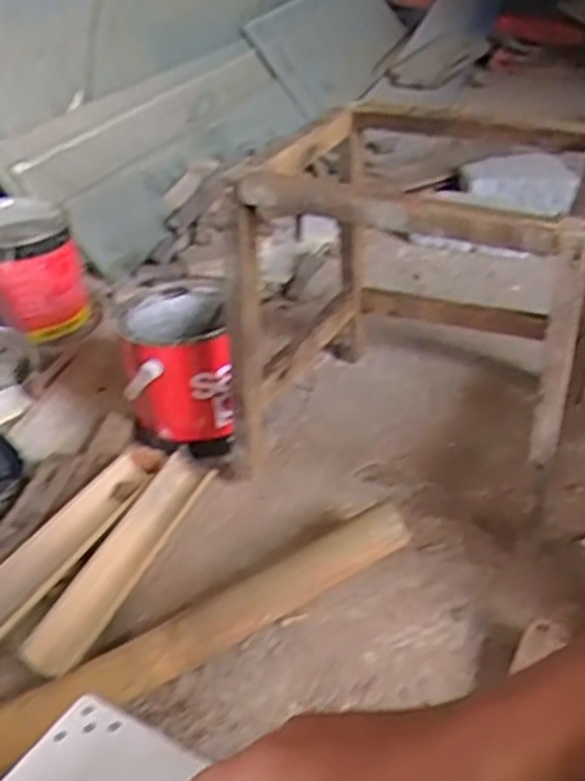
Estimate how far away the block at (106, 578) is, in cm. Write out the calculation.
Endpoints: (197, 464), (34, 672)
Actual size: about 26.0 cm
Size in pixels = sqrt((197 - 34)^2 + (672 - 464)^2) = 264 px
Focal length: about 790 px
Distance from the camera = focal length * actual size / size in pixels = 790 * 26.0 / 264 = 77.8 cm
